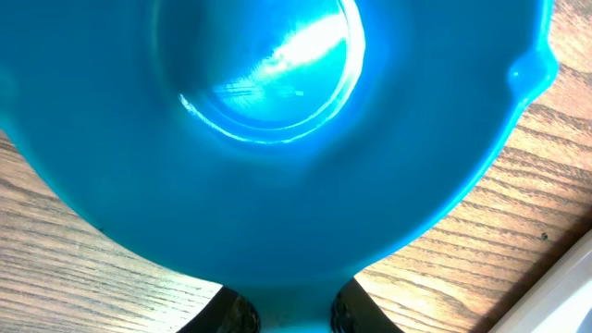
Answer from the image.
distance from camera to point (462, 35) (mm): 68
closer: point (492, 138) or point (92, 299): point (492, 138)
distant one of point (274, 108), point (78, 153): point (274, 108)
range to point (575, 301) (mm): 129
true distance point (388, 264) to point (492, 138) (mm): 83
